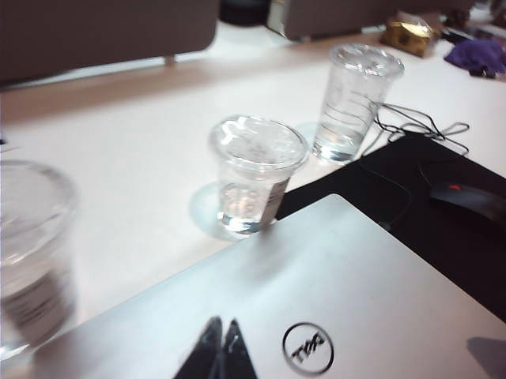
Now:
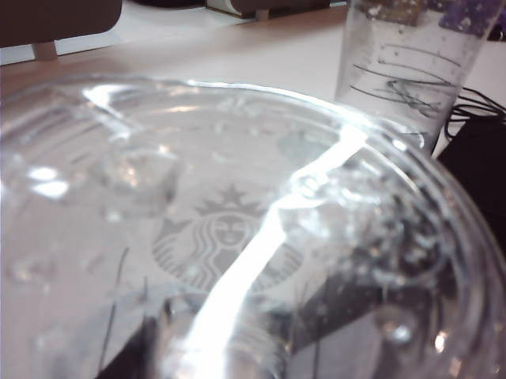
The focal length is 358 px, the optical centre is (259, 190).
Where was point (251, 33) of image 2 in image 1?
[294, 55]
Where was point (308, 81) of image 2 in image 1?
[321, 97]
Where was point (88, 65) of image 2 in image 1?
[193, 73]
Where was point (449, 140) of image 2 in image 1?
[388, 143]
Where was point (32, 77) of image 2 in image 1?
[165, 78]
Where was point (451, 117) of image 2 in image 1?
[398, 131]
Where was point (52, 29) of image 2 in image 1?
[176, 50]
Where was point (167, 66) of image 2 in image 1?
[237, 78]
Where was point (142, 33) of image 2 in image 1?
[223, 49]
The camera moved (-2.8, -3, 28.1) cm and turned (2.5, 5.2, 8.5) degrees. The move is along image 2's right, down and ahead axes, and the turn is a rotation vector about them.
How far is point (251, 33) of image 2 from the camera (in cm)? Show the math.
Match in image 1: (294, 55)
Lens distortion: small
With the camera's turn undone = (294, 55) rotated by (-2.5, -5.2, -8.5) degrees = (242, 72)
Parallax in y = 72 − 33 = 39 px
Pixels from centre = 72 − 190 = -118 px
Depth = (focal length × move down − pixels from centre × move ahead) ÷ parallax = (358 × (-3) − (-118) × 28.1) ÷ 39 = (-1074 − (-3315.8)) ÷ 39 = 2241.8 ÷ 39 = 57.5 cm
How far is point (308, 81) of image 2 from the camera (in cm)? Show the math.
Match in image 1: (321, 97)
Lens distortion: small
With the camera's turn undone = (321, 97) rotated by (-2.5, -5.2, -8.5) degrees = (275, 109)
Parallax in x = 275 − 308 = -33 px
Pixels from centre = 275 − 259 = 16 px
Depth = (focal length × move right − pixels from centre × move ahead) ÷ parallax = (358 × (-2.8) − 16 × 28.1) ÷ (-33) = (-1002.4 − 449.6) ÷ (-33) = -1452 ÷ (-33) = 44.0 cm
